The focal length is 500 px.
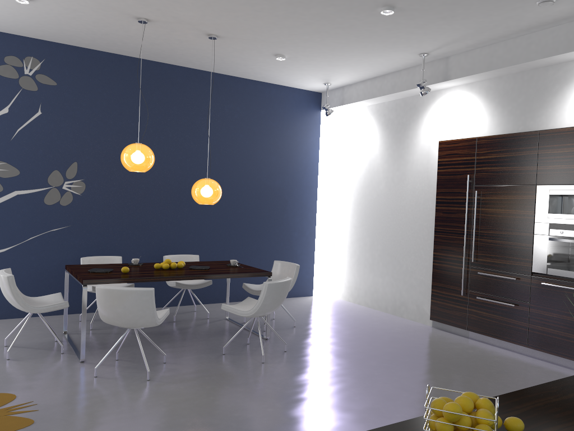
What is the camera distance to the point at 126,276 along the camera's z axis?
4.98 meters

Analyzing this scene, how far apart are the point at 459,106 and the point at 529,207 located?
5.47 feet

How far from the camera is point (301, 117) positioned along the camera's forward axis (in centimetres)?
833

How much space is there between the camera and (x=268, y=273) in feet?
18.7

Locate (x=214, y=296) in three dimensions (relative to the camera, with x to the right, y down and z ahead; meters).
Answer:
(-1.11, 1.24, 7.63)

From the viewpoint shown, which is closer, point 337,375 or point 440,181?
point 337,375

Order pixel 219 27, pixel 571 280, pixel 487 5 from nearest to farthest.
pixel 487 5, pixel 571 280, pixel 219 27

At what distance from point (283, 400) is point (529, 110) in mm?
4171

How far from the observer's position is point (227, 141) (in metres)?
7.64

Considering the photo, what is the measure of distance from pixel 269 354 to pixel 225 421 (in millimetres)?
1650

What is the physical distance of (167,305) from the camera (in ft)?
23.8

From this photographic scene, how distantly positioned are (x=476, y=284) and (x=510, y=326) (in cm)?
63

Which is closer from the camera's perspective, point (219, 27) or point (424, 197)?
point (219, 27)

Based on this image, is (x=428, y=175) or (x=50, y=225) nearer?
(x=50, y=225)

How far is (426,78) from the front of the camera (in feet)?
21.4

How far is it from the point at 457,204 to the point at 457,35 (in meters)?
2.06

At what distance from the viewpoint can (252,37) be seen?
5826 mm

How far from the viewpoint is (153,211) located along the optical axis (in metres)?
7.07

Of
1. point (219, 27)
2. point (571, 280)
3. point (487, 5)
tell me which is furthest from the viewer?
point (219, 27)

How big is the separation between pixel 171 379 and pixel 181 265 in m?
1.60

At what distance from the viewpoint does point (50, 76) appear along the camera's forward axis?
6.30 metres

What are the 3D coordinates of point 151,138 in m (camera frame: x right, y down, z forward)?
(-1.91, -1.09, 7.02)

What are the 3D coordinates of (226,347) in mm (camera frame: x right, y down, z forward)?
(-653, 1424, 5386)
